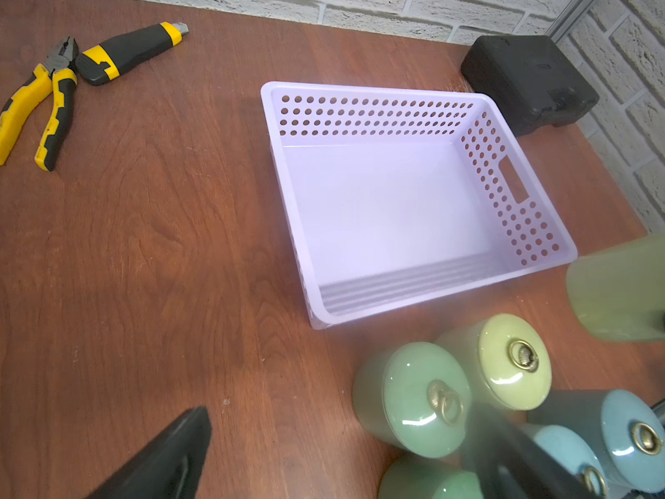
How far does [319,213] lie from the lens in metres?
0.354

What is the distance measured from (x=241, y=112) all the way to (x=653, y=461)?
0.555 metres

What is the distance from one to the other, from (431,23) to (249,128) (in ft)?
1.551

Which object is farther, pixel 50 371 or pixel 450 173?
pixel 450 173

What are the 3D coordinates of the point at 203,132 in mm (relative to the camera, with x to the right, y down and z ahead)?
(-162, -138, 361)

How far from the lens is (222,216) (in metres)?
0.323

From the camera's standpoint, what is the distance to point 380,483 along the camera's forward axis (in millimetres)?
260

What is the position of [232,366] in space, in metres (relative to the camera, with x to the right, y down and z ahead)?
(-0.095, 0.105, 0.268)

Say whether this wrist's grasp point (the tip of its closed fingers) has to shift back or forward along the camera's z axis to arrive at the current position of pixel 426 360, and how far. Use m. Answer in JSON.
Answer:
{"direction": "forward", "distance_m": 0.126}

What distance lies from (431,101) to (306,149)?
0.624 feet

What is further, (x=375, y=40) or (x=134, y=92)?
(x=375, y=40)

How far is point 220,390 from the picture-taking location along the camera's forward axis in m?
0.258

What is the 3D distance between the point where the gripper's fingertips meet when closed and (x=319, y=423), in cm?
20.3

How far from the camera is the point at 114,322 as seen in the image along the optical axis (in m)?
0.259

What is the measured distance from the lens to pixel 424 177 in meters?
0.419

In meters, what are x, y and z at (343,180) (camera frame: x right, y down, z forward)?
(0.015, -0.087, 0.382)

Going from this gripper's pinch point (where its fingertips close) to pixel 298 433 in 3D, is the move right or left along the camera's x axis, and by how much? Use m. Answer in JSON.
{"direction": "left", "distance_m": 0.035}

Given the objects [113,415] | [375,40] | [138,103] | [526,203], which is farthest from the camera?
[375,40]

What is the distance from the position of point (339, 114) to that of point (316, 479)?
38.7cm

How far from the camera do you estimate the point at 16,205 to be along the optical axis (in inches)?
10.93

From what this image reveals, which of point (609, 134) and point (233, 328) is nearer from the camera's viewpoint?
point (233, 328)

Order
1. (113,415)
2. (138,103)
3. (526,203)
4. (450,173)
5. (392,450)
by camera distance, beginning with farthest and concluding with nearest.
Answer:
(450,173), (526,203), (138,103), (392,450), (113,415)

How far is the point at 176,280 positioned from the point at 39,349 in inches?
4.36

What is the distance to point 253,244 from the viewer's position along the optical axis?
1.047 ft

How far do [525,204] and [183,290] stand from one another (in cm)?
44.2

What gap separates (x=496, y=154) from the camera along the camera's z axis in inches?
16.35

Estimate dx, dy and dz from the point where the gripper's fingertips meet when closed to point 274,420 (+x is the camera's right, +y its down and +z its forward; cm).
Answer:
(-5.7, 9.7, 16.5)
